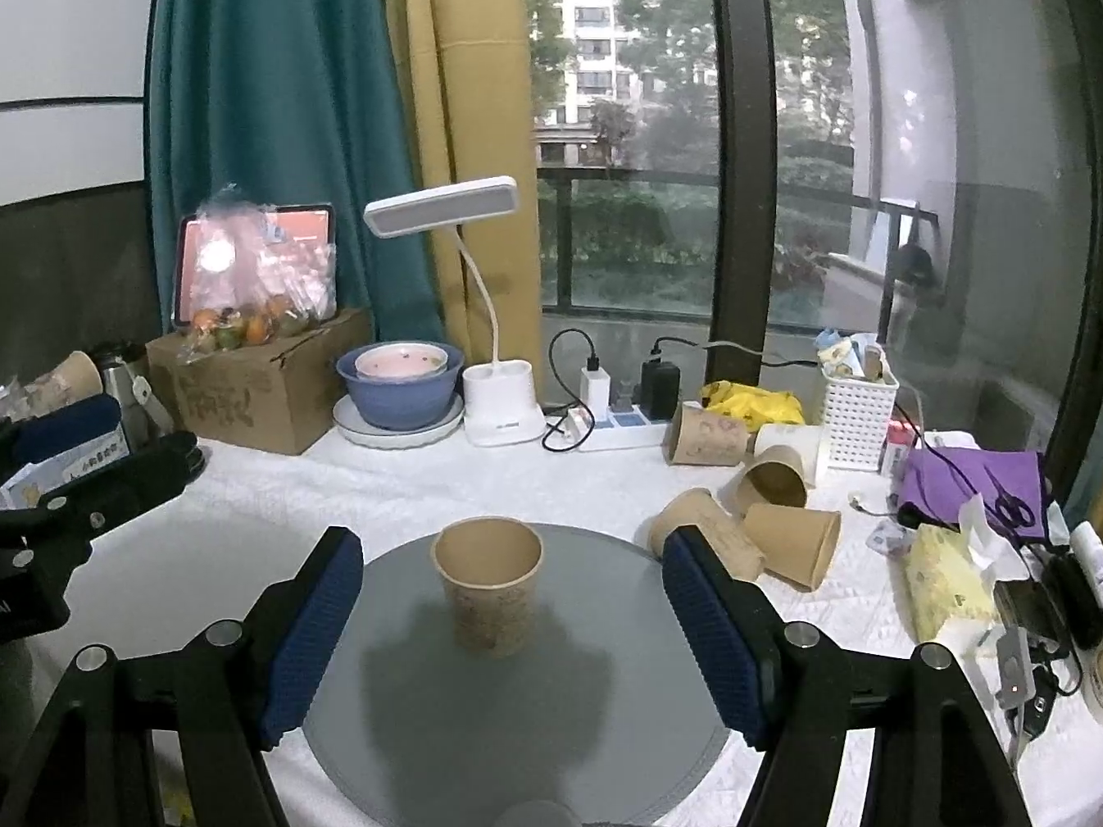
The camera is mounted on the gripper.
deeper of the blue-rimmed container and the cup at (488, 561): the blue-rimmed container
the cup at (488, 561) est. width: 56 mm
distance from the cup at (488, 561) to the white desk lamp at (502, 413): 351 mm
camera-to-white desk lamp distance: 683 mm
